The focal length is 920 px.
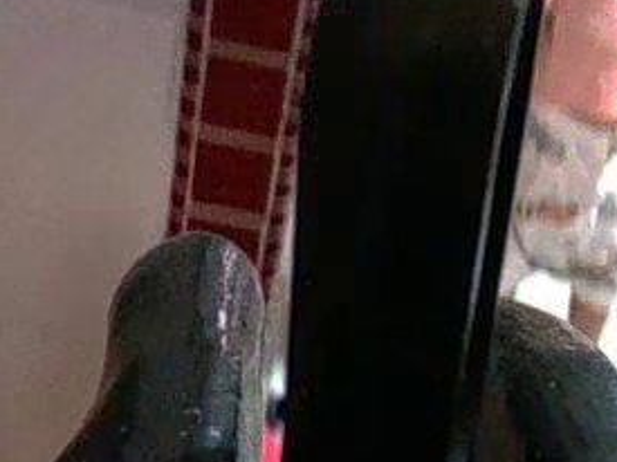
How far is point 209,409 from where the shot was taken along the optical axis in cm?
6.8

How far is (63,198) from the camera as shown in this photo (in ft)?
1.801

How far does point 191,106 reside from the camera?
0.506 m

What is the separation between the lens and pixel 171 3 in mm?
477

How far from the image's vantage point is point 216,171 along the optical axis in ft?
1.708

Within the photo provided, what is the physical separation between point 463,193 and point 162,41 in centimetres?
44.9

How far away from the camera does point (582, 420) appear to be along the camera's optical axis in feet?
0.216

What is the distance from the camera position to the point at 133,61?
497 millimetres

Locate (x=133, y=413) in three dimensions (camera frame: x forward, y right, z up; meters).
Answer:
(0.067, -0.013, -0.014)

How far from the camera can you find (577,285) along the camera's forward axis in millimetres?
1404

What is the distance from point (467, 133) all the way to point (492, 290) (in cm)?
1.1

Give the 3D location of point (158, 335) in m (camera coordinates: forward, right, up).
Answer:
(0.078, -0.013, -0.009)

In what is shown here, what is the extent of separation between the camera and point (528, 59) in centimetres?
6.2

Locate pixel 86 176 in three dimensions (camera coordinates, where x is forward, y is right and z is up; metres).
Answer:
(0.538, -0.131, 0.032)
